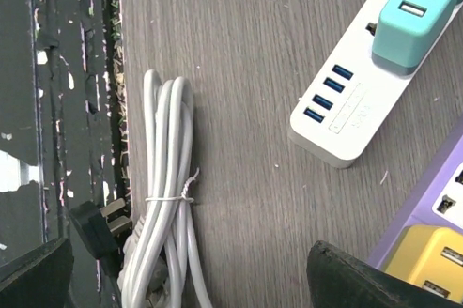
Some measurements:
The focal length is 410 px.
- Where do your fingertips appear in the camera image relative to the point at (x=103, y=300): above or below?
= Above
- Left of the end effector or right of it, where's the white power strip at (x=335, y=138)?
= right
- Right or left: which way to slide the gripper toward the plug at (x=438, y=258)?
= right
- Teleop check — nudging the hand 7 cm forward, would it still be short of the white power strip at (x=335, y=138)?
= Yes
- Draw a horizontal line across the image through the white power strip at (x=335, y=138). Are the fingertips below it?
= Yes
